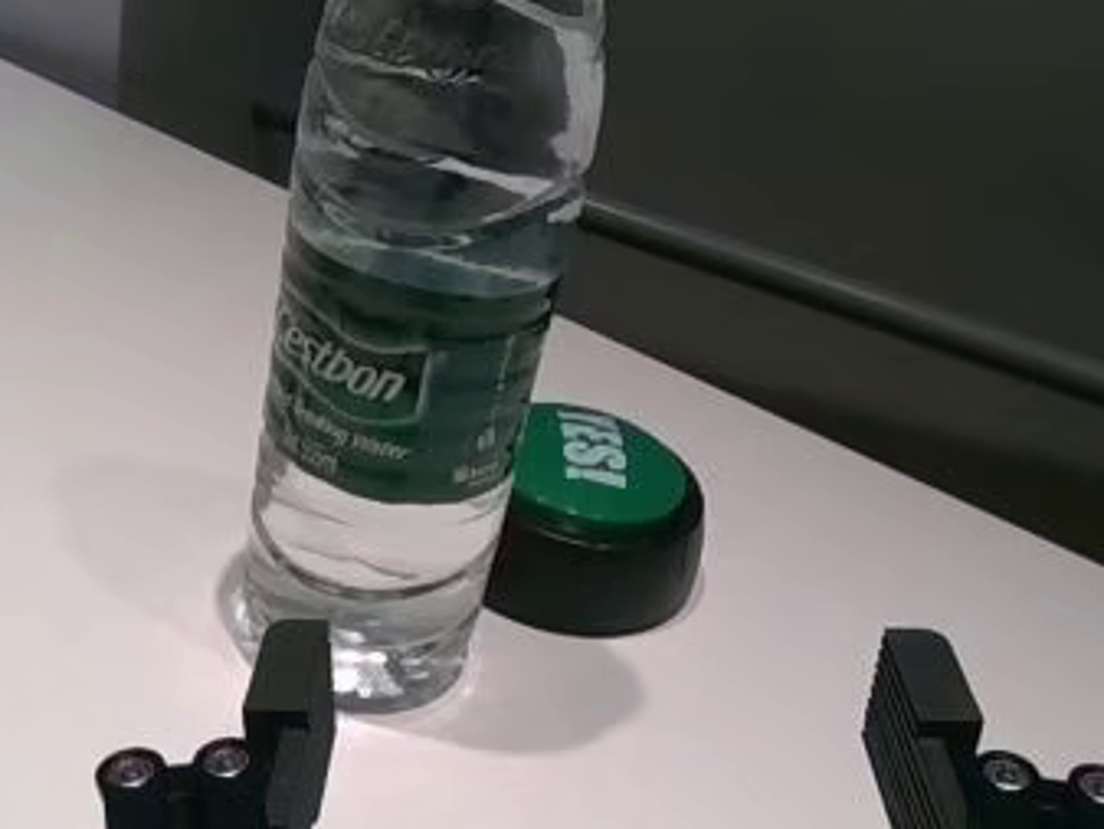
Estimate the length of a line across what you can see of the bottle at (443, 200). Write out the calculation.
Real span ~ 5.9 cm
Edges: (290, 172), (573, 225)
Span in the image = sqrt((573 - 290)**2 + (225 - 172)**2) = 288 px
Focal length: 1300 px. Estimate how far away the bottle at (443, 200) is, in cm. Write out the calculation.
Depth = focal length * real span / span in the image = 1300 * 5.9 / 288 = 26.6 cm
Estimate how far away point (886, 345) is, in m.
0.981
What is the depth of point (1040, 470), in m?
0.983
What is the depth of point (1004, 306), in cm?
93.0
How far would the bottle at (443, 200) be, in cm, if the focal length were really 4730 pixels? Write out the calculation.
Depth = focal length * real span / span in the image = 4730 * 5.9 / 288 = 96.9 cm
